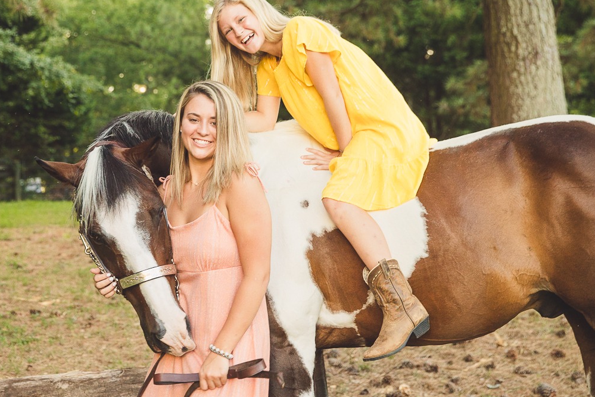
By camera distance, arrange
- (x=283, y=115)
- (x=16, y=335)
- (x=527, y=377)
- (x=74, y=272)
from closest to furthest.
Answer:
(x=527, y=377), (x=16, y=335), (x=74, y=272), (x=283, y=115)

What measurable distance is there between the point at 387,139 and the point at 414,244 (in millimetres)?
438

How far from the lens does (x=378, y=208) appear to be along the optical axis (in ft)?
8.02

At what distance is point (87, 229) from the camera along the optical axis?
7.00 ft

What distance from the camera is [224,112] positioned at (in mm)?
2174

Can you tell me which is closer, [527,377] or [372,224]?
[372,224]

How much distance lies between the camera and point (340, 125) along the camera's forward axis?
2.57m

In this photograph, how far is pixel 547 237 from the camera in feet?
7.76

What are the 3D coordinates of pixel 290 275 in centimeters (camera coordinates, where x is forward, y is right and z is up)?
(243, -3, -30)

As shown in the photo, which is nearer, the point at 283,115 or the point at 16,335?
the point at 16,335

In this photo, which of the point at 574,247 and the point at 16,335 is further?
the point at 16,335

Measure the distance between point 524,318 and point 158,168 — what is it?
4.41 m

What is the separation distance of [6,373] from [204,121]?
10.8 feet

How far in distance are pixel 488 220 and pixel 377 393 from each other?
2.14m

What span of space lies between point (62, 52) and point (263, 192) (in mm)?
25729

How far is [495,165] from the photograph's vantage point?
2445 mm

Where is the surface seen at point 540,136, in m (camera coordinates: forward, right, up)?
(2.44, 0.94, 0.24)

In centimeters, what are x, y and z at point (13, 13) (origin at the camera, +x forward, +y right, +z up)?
(709, -335, 218)

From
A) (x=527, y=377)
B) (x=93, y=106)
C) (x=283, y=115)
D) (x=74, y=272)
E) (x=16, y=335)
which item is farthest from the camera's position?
(x=93, y=106)

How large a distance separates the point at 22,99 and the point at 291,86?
1863 centimetres

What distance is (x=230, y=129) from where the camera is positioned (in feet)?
7.09

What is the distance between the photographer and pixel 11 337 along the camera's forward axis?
17.3ft

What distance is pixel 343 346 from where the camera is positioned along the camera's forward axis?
2.64m
